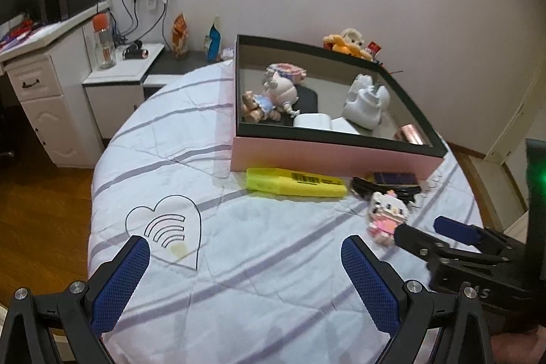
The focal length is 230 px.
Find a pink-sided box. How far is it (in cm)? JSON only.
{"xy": [264, 144], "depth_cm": 20.4}
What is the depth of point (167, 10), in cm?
92.1
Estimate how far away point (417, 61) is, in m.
1.062
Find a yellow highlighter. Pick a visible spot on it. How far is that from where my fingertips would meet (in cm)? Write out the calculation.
Where the fingertips would meet: pixel (242, 230), depth ≈ 13.1 cm
Yellow highlighter: pixel (270, 180), depth ≈ 21.1 cm
Ahead = object depth − fingertip depth = 21.1 − 13.1 = 8.0 cm
Right of the fingertips ≈ 2.6 cm
Down from the fingertips ≈ -2.6 cm
Straight-line distance = √(ahead² + right² + down²) = √(8.0² + 2.6² + (-2.6)²) = 8.8 cm
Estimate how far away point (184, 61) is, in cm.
100.6
